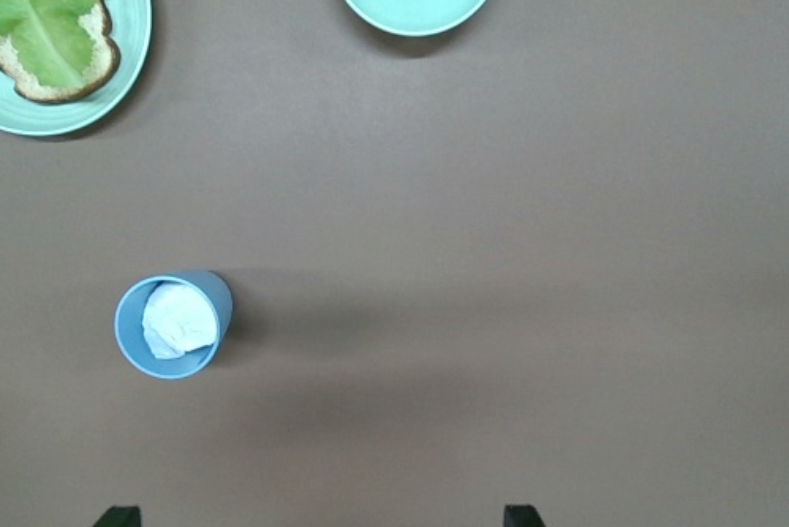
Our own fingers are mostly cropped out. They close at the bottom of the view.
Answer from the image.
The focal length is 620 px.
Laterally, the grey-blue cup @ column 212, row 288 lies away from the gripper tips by 112 millimetres left.
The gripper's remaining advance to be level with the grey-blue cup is 332 millimetres.
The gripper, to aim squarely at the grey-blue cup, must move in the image up.
